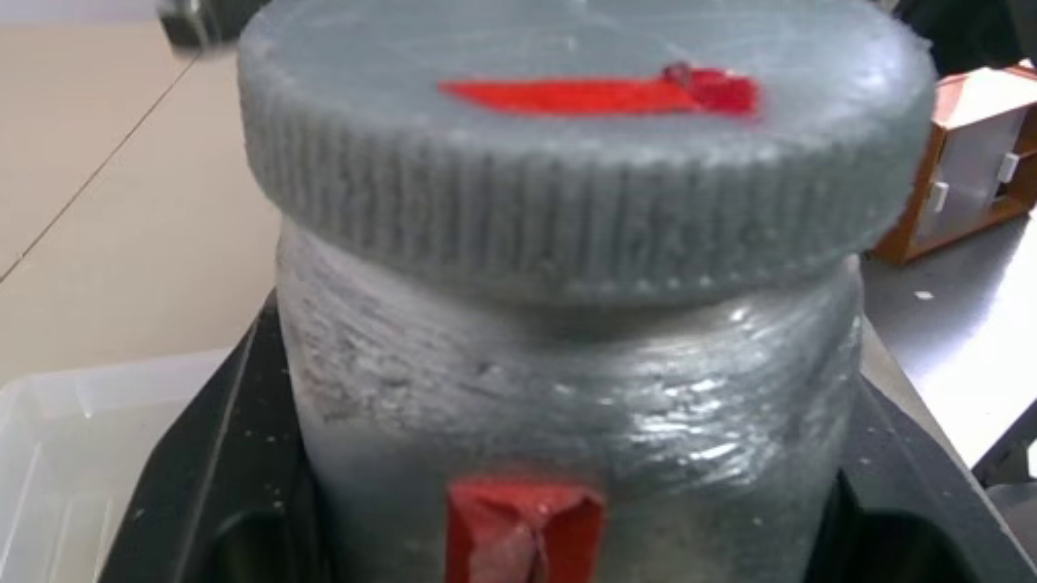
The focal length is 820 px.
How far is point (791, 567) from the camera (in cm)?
6.2
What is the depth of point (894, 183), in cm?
5.5
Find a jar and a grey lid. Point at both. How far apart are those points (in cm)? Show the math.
Jar: pixel (705, 380), depth ≈ 5.4 cm
Grey lid: pixel (664, 210), depth ≈ 5.0 cm
Offset in the image plane ≈ 1.2 cm
Depth offset = 5.4 - 5.0 = 0.4 cm
Distance = √(offset in the image plane² + depth offset²) = √(1.2² + 0.4²) = 1.3 cm
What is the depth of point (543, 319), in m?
0.05
